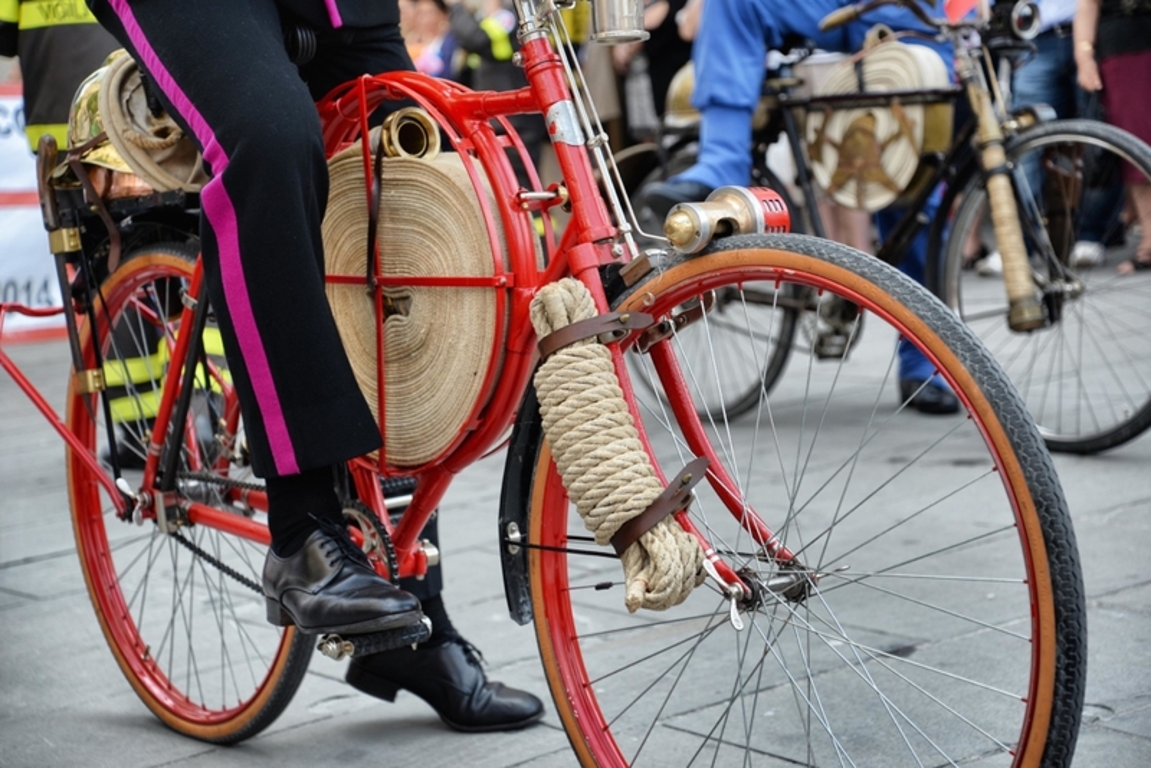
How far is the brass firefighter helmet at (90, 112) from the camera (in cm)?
274.6
